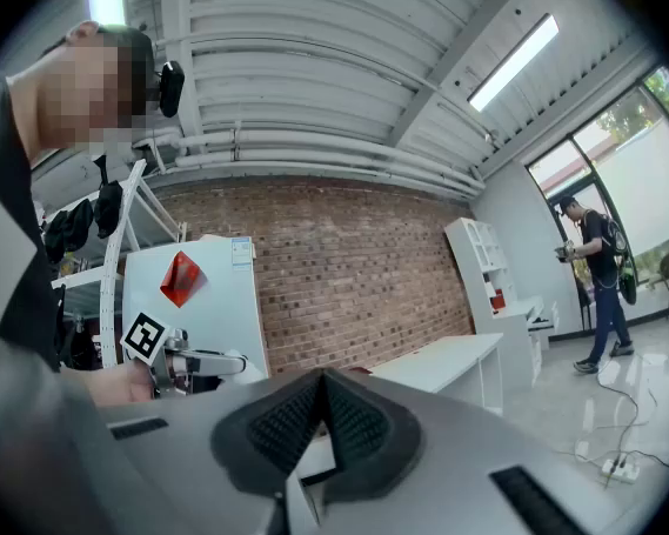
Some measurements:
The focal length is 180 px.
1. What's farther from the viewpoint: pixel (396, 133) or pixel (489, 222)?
pixel (489, 222)
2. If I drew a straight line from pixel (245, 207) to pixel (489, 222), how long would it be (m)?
3.44 metres
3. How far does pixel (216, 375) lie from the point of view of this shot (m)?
0.22 metres
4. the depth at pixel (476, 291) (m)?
1.64 metres
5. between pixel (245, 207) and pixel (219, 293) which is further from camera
pixel (245, 207)
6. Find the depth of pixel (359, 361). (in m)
1.19 metres
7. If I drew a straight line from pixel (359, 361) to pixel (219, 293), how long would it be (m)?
1.07 metres
